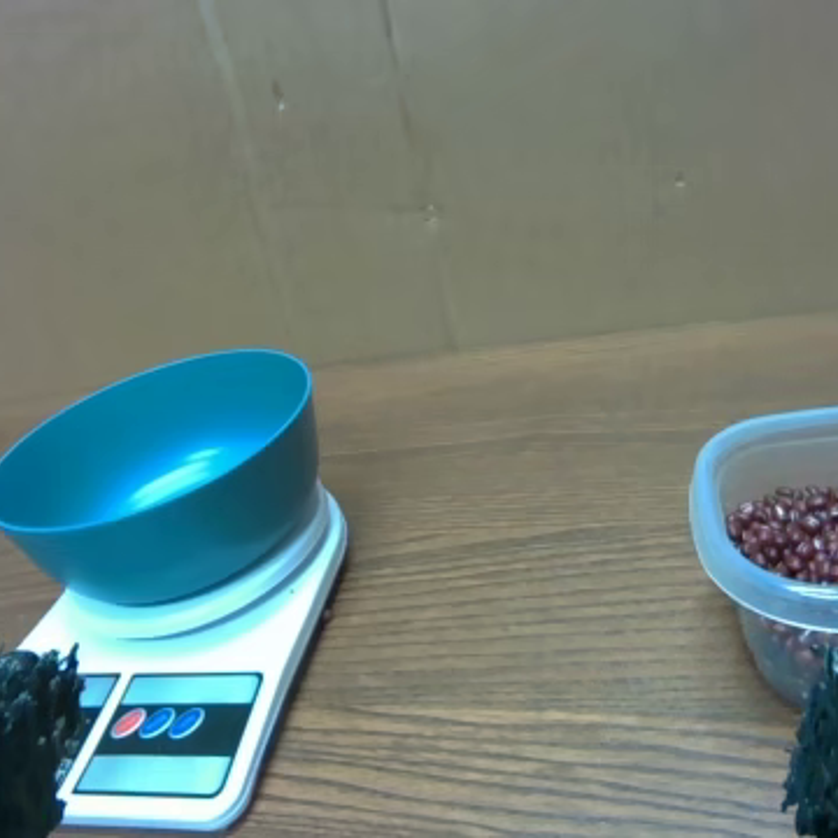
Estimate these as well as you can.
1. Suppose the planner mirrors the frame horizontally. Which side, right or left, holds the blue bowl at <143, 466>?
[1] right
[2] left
[1] right
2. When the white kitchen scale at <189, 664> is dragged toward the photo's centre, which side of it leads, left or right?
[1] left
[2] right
[2] right
